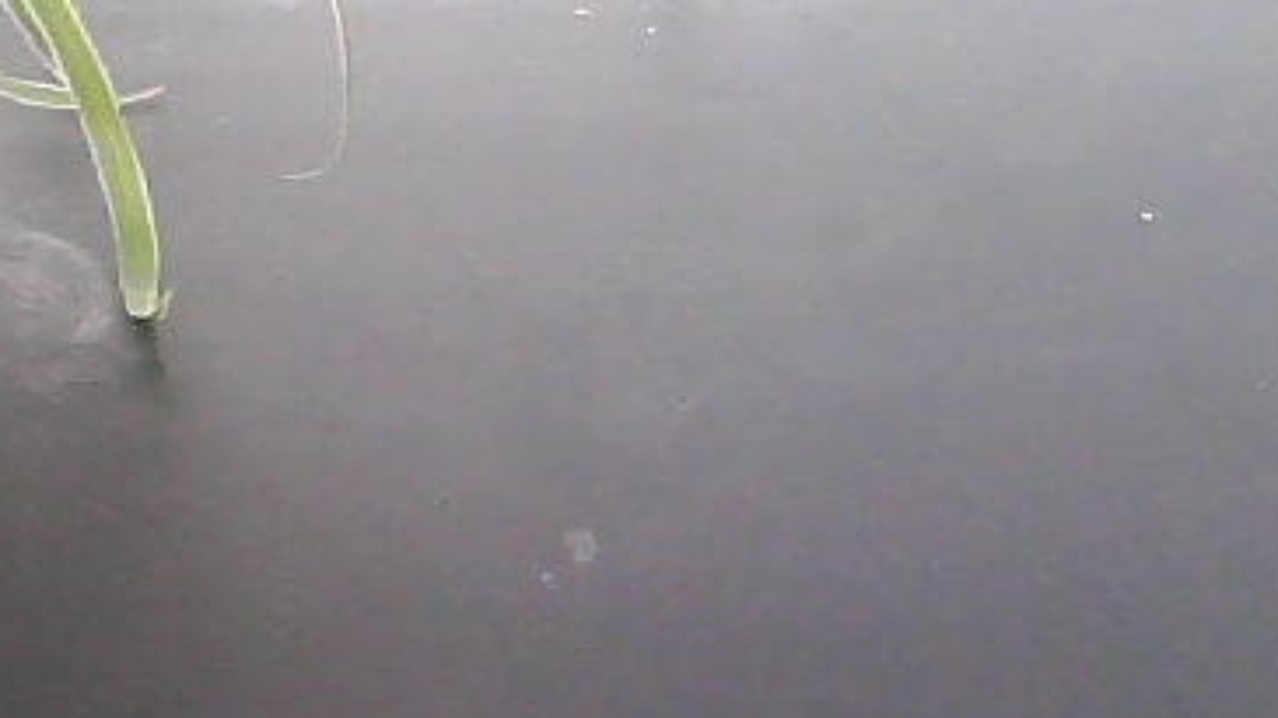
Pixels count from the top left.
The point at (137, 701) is 0.0cm above the table.
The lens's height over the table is 22.6cm.
